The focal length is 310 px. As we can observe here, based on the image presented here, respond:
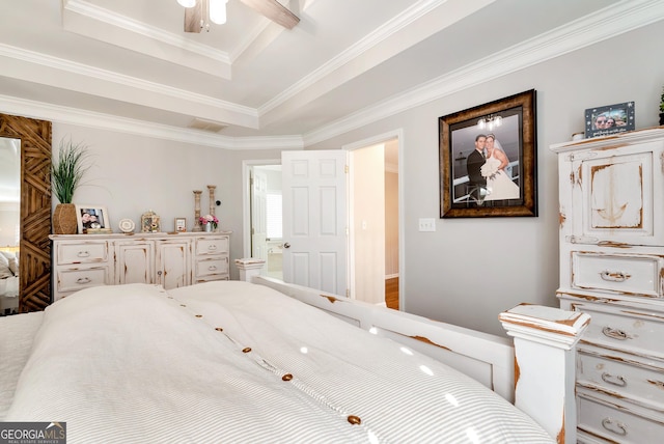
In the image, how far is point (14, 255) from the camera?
2.76 meters

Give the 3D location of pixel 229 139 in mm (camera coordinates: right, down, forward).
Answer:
(-1390, -1122, 4195)

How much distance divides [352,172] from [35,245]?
128 inches

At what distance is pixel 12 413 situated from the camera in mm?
649

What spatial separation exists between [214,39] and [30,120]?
6.53 feet

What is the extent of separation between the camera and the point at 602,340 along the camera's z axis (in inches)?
59.2

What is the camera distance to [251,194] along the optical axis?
443cm

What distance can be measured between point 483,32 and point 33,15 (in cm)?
299

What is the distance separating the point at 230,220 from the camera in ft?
13.8

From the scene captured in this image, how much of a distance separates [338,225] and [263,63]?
1.80 metres

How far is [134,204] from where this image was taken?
11.5 ft

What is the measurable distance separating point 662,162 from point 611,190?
0.20m

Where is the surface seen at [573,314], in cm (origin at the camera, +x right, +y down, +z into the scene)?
(61, 24, 78)

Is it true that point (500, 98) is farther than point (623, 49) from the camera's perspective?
Yes

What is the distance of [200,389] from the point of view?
0.73 m

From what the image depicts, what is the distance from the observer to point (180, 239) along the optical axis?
341cm

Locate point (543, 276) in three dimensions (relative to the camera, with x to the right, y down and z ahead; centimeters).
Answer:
(139, 36, 204)

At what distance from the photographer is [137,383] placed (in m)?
0.76

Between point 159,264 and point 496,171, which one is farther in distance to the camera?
point 159,264

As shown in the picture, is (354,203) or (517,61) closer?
(517,61)

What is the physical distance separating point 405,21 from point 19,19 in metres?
2.65

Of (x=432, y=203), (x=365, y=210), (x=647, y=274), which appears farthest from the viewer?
(x=365, y=210)

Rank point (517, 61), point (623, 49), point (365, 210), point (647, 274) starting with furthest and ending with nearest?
1. point (365, 210)
2. point (517, 61)
3. point (623, 49)
4. point (647, 274)
